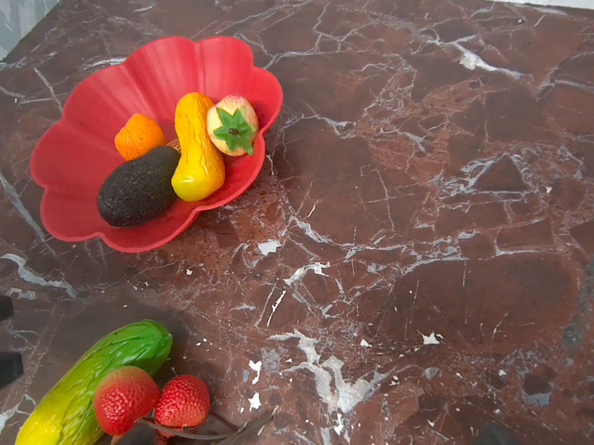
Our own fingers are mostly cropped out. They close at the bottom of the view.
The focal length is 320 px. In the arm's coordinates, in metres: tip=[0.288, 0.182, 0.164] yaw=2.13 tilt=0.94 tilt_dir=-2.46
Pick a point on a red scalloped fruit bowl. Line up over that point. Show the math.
Red scalloped fruit bowl: at (88, 115)
Going straight down, the gripper lands at: (345, 431)
Gap right in the picture ~ -0.266 m
Gap up in the picture ~ 0.291 m
Picture right, in the arm's axes = (cos(yaw), sin(yaw)) = (cos(2.13), sin(2.13)) = (-0.531, 0.848)
Picture up, in the arm's axes = (-sin(yaw), cos(yaw)) = (-0.848, -0.531)
Move = gap right * picture right + gap up * picture up = -0.266 * (-0.531, 0.848) + 0.291 * (-0.848, -0.531) = (-0.106, -0.380) m
New position = tip + move = (0.288, 0.182) + (-0.106, -0.380) = (0.182, -0.198) m
Length of the move = sqrt((-0.106)**2 + (-0.380)**2) = 0.395 m
Lined up before moving (within 0.02 m)? 0.395 >= 0.02, so no
